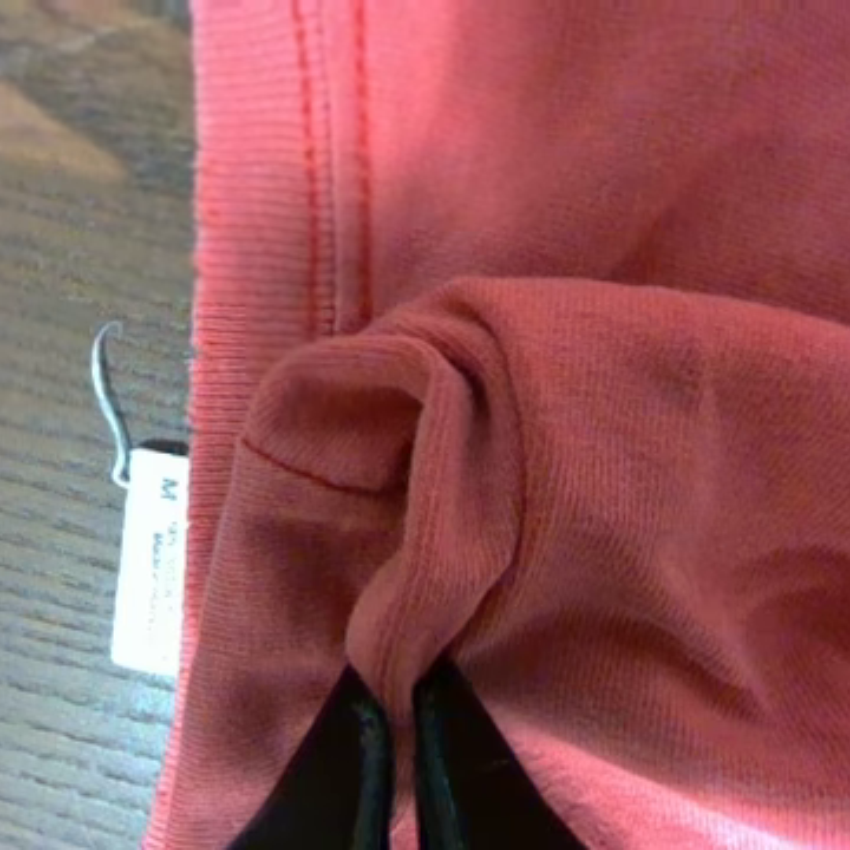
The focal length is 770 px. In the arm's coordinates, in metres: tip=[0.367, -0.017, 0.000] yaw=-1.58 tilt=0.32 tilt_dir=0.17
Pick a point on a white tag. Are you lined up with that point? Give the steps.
White tag: pixel (152, 553)
Where the gripper would land: (400, 663)
Error right in the picture ≈ -0.034 m
Error up in the picture ≈ 0.015 m
Picture right, in the arm's axes = (cos(yaw), sin(yaw)) = (cos(-1.58), sin(-1.58)) = (-0.009, -1.000)
Picture up, in the arm's axes = (-sin(yaw), cos(yaw)) = (1.000, -0.009)
Move = error right × picture right + error up × picture up = -0.034 × (-0.009, -1.000) + 0.015 × (1.000, -0.009) = (0.015, 0.034) m
New position = tip + move = (0.367, -0.017) + (0.015, 0.034) = (0.382, 0.017) m
Length of the move = √(0.015² + 0.034²) = 0.037 m
Lined up (within 0.02 m)? 0.037 ≥ 0.02, so no
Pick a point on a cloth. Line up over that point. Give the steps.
Cloth: pixel (671, 369)
Where the gripper would land: (400, 663)
Error right in the picture ≈ 0.032 m
Error up in the picture ≈ 0.041 m
Picture right, in the arm's axes = (cos(yaw), sin(yaw)) = (cos(-1.58), sin(-1.58)) = (-0.009, -1.000)
Picture up, in the arm's axes = (-sin(yaw), cos(yaw)) = (1.000, -0.009)
Move = error right × picture right + error up × picture up = 0.032 × (-0.009, -1.000) + 0.041 × (1.000, -0.009) = (0.041, -0.032) m
New position = tip + move = (0.367, -0.017) + (0.041, -0.032) = (0.408, -0.049) m
Length of the move = √(0.041² + (-0.032)²) = 0.052 m
Lined up before the move (within 0.02 m)? 0.052 ≥ 0.02, so no
